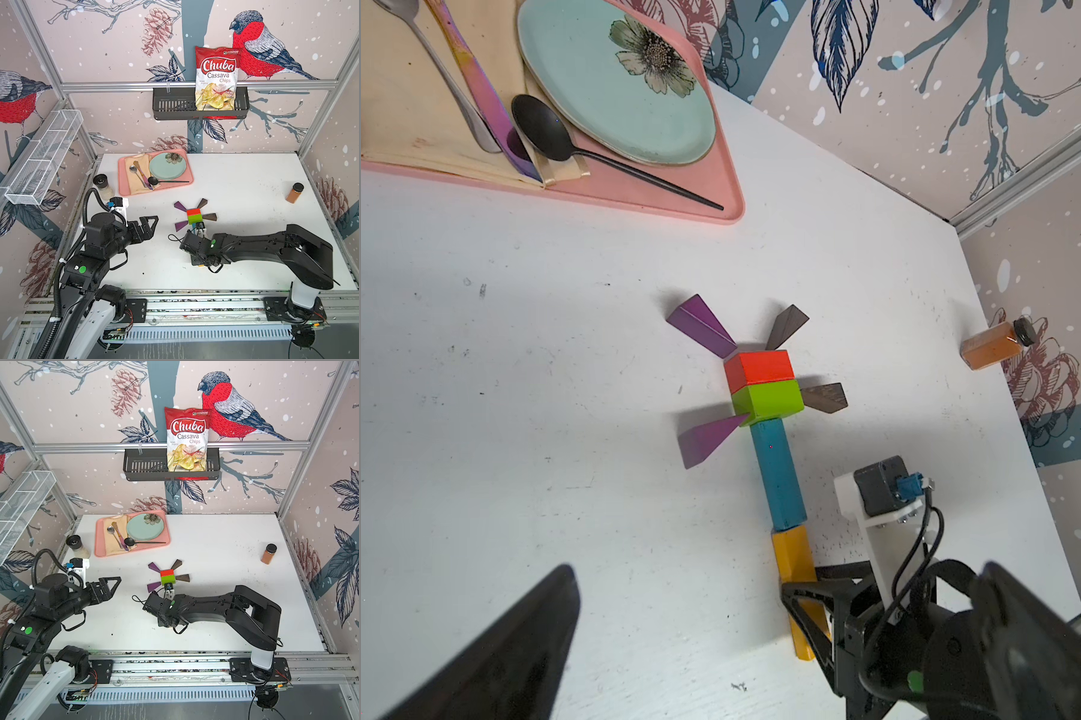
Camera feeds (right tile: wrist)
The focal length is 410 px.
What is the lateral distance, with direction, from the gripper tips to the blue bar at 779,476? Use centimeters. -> right 0.4 cm
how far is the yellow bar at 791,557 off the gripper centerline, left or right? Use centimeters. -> right 1.5 cm
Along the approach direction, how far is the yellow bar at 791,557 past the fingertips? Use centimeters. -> about 17.1 cm
